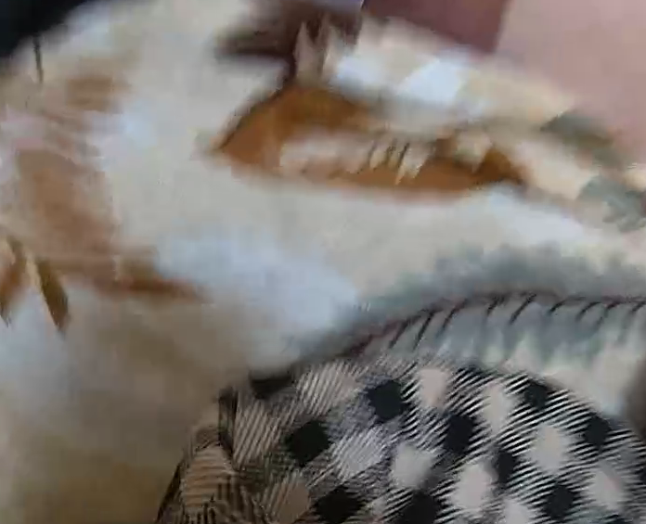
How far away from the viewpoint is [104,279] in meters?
0.200

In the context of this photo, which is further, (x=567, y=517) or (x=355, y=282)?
(x=355, y=282)

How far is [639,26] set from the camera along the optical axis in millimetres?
283

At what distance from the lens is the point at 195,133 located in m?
0.253

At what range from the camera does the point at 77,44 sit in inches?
9.98

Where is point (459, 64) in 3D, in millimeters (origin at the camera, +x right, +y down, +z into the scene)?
(75, -108, 289)

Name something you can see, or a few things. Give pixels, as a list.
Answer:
- checked garment [432,512]

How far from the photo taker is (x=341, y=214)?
25.2 centimetres

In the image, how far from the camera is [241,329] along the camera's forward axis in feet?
0.671

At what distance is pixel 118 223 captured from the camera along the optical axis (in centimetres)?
21.6

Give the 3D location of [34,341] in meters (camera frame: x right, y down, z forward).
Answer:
(-0.100, 0.025, 0.179)

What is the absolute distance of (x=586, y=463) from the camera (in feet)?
0.624

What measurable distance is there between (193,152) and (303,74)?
0.239 feet

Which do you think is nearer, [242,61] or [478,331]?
[478,331]

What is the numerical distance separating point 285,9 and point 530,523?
26.2 cm

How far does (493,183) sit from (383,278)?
93 millimetres

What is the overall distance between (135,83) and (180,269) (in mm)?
117

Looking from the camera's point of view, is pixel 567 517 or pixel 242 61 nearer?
pixel 567 517
